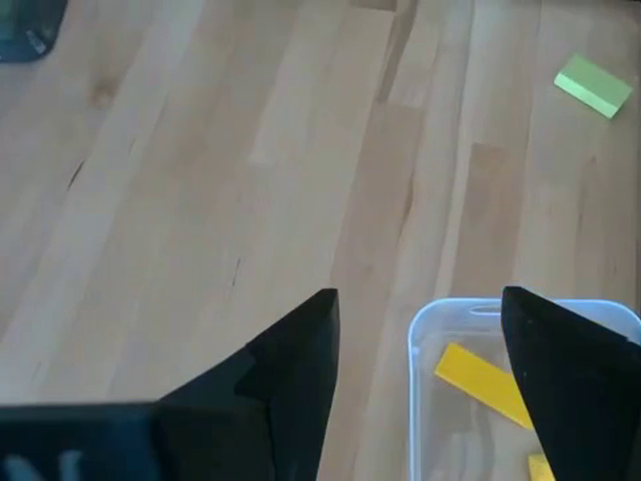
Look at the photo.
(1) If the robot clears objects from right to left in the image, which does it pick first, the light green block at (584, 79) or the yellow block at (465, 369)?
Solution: the light green block
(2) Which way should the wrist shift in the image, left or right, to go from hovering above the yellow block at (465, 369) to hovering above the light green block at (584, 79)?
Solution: right
